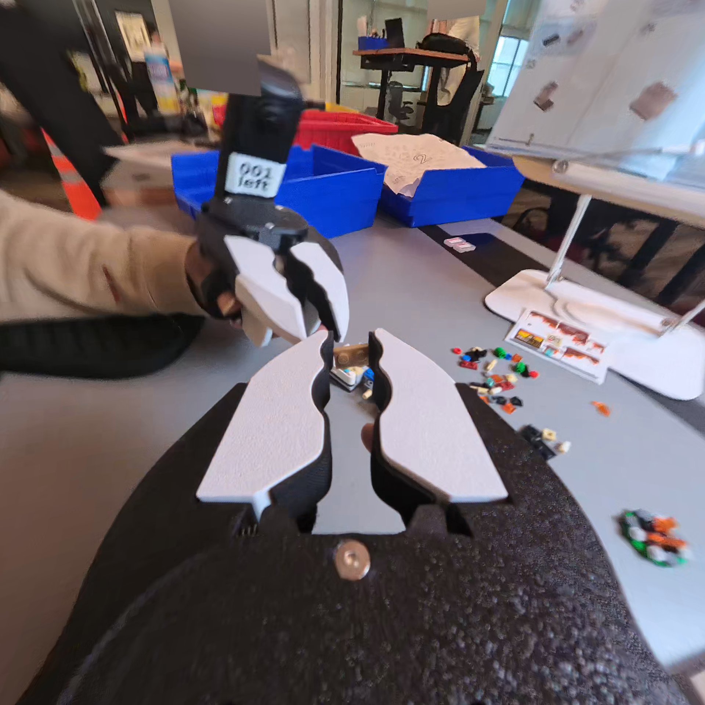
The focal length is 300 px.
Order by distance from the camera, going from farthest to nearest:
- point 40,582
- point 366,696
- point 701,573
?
point 701,573, point 40,582, point 366,696

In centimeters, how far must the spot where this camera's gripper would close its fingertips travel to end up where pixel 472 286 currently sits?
34.5

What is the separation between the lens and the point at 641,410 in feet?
0.91

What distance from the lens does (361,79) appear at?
460.7cm

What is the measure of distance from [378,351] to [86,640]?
9.5 cm

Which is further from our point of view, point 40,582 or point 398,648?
point 40,582

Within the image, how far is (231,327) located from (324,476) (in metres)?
0.29

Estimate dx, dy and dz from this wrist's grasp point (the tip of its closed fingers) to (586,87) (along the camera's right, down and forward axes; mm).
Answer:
(218, -238, 131)

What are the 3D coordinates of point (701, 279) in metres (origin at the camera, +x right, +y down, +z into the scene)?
(1.671, -0.349, 1.418)

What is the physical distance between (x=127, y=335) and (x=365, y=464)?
25.1 cm

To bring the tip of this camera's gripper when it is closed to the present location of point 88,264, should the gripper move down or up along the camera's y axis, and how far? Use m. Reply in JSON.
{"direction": "up", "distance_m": 0.072}

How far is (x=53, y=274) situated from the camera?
26.8 centimetres

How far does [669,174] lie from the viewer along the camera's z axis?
0.25 metres

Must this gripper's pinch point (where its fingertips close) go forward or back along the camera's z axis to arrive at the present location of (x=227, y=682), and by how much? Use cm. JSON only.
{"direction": "back", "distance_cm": 10.6}

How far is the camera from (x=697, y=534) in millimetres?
198

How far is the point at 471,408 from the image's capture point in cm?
8.5

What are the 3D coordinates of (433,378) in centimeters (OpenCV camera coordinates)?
(2.6, 0.9, 9.7)

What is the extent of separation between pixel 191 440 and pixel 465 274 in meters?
0.46

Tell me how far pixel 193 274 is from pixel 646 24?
16.61 inches

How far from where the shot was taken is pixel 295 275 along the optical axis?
0.677 ft

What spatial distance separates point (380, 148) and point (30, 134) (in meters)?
4.93

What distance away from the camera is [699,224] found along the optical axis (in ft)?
0.82

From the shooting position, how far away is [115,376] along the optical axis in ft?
0.86

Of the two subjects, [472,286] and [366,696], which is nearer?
[366,696]

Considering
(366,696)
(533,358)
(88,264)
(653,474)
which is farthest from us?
(533,358)

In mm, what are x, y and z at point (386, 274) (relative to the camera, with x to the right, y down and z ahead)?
(51, -115, 438)

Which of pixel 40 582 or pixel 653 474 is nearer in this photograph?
pixel 40 582
